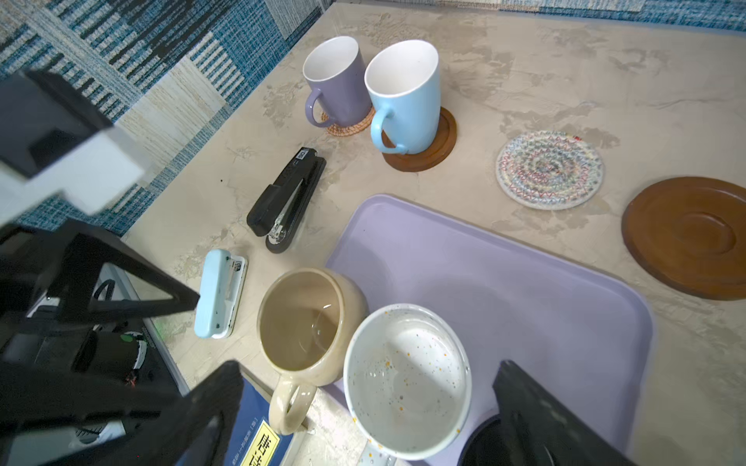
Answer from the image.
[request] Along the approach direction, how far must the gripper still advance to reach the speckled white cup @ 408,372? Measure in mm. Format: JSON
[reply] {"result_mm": 110}
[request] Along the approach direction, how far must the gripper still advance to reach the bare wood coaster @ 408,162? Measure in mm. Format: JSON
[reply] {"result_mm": 302}
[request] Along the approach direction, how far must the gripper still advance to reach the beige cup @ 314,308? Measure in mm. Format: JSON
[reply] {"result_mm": 168}
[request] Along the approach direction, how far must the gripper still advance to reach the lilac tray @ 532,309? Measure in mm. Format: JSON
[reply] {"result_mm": 132}
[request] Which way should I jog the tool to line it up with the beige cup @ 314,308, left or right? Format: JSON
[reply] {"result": "left"}
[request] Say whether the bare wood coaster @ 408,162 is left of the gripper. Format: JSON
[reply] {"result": false}
